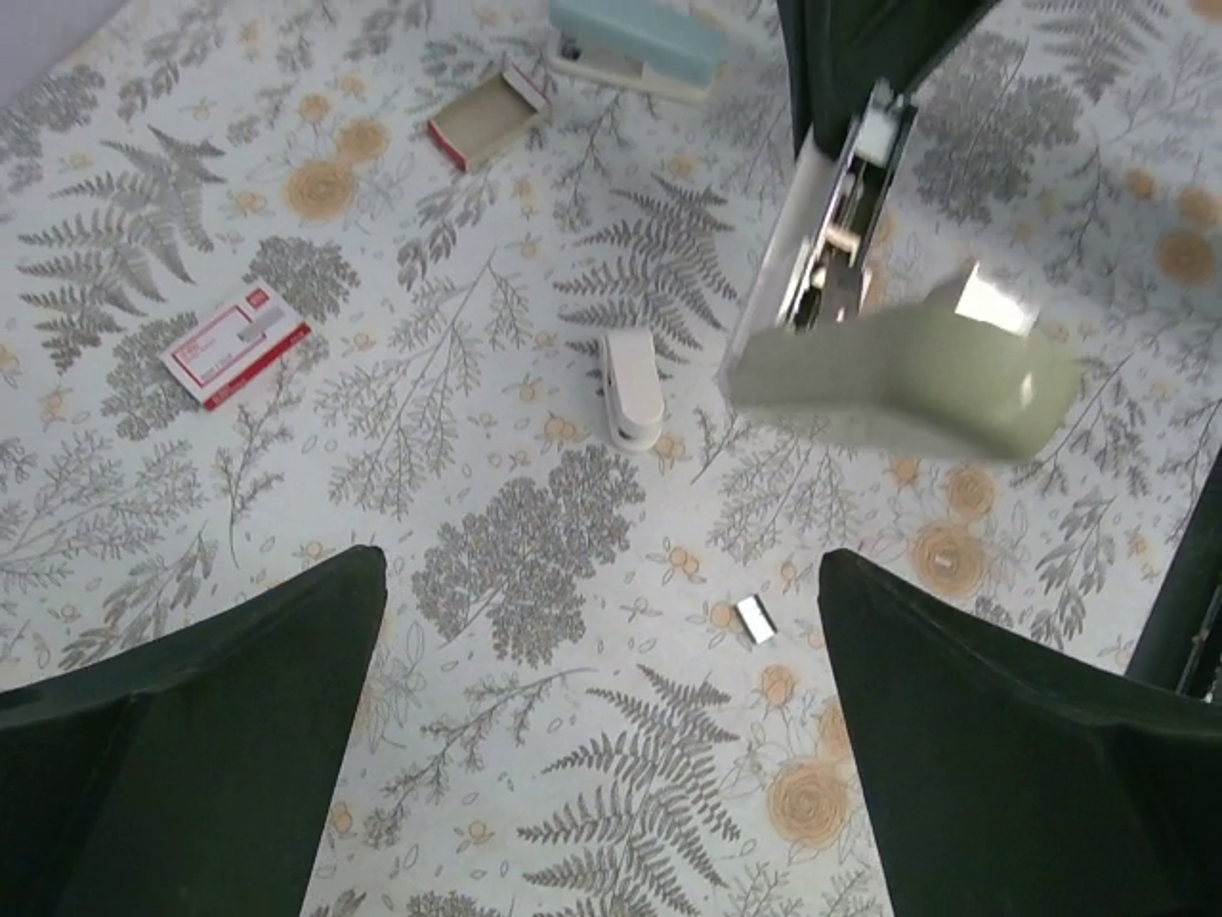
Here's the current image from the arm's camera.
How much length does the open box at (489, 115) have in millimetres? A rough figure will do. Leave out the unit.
69
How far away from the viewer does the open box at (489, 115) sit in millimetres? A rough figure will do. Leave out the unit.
449
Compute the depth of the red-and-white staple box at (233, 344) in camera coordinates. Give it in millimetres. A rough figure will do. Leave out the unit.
389
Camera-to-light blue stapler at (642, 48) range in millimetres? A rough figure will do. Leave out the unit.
430
